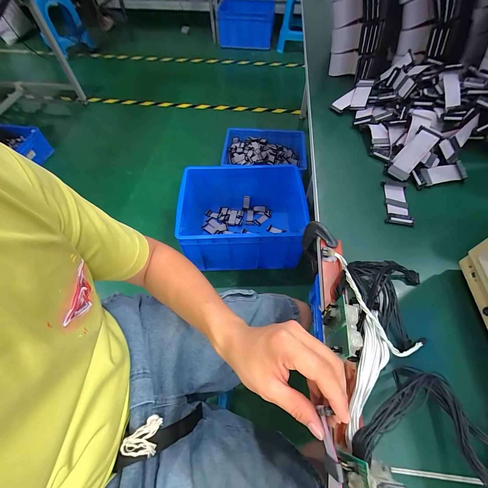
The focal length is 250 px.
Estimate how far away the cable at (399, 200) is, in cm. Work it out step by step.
Edges: (396, 181), (400, 224)
Real size: about 7.6 cm
Size in pixels = sqrt((400 - 396)^2 + (224 - 181)^2) = 43 px
Depth = focal length * real size / size in pixels = 250 * 7.6 / 43 = 44.2 cm
